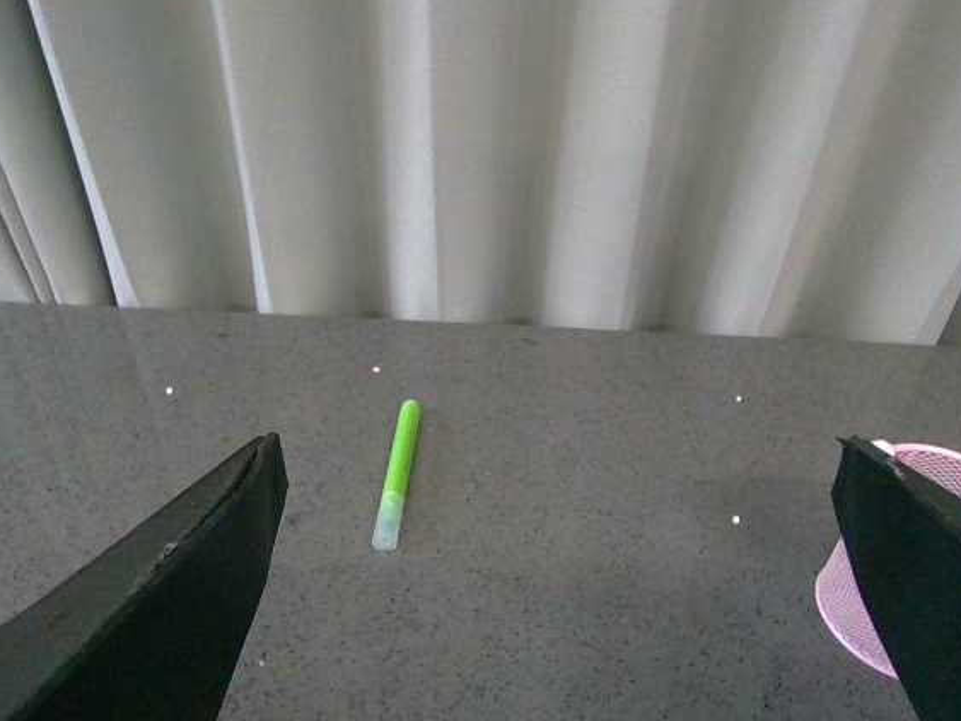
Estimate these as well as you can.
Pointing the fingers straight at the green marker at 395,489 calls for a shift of 7 centimetres to the left and 26 centimetres down.
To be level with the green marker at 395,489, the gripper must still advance 26 centimetres.
